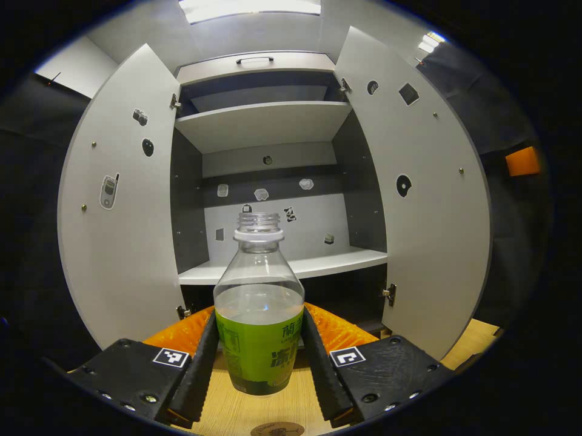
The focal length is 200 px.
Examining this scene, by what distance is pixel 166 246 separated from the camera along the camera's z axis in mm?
307

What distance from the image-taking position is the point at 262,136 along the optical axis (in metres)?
0.557

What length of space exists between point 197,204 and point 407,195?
1.757ft

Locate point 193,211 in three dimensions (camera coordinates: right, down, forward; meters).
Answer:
(-0.270, -0.021, 0.492)

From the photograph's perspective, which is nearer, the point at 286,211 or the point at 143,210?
the point at 143,210

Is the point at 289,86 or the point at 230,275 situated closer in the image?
the point at 230,275

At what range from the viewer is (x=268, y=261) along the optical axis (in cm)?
11.5

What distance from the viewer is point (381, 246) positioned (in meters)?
0.422

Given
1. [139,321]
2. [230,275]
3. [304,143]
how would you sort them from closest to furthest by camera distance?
[230,275] → [139,321] → [304,143]

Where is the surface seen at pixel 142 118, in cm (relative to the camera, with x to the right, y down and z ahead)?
(-25.2, -20.5, 22.1)

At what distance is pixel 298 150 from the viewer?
2.082 feet

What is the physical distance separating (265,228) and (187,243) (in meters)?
0.395

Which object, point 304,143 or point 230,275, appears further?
point 304,143

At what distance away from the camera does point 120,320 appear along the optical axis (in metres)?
0.136

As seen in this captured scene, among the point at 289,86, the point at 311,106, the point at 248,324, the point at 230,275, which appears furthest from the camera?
the point at 289,86

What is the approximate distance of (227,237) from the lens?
0.594 m

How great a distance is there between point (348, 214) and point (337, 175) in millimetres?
159

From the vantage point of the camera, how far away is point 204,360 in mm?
64

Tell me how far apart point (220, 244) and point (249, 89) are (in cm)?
58.5

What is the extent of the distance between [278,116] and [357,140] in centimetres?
22.1

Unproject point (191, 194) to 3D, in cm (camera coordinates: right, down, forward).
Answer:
(-27.6, -7.7, 48.9)

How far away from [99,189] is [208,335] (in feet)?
0.743

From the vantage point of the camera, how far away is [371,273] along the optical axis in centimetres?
44.5
